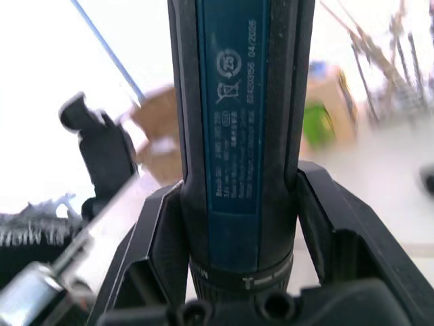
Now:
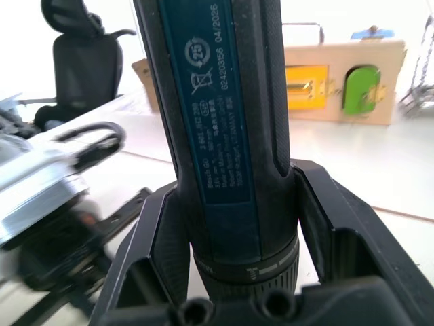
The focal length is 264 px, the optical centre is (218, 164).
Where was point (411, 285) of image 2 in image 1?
on the gripper
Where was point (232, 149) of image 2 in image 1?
moved
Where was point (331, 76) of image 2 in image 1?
hidden
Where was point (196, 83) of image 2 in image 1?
moved
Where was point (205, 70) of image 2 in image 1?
moved
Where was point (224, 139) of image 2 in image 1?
moved
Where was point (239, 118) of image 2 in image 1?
moved
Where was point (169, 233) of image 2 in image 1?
on the gripper
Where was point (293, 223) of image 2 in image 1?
on the gripper
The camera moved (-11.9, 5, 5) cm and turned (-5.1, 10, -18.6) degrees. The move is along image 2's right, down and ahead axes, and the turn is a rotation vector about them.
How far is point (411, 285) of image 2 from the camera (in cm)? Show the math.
In image 1: it moves with the camera, so can't triangulate
Estimated depth ≈ 5.0 cm
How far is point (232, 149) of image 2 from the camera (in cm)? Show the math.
In image 1: it moved, so can't triangulate
Estimated depth ≈ 6.7 cm
